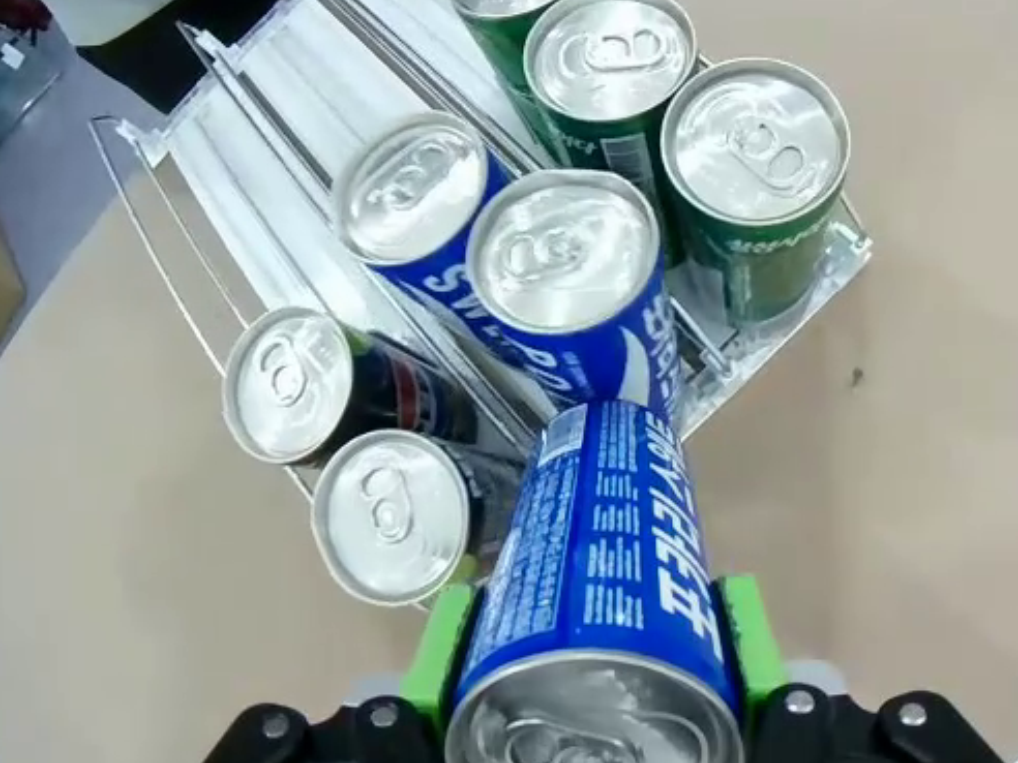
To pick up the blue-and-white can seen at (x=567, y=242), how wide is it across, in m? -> 0.045m
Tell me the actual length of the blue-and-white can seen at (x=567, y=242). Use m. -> 0.067m
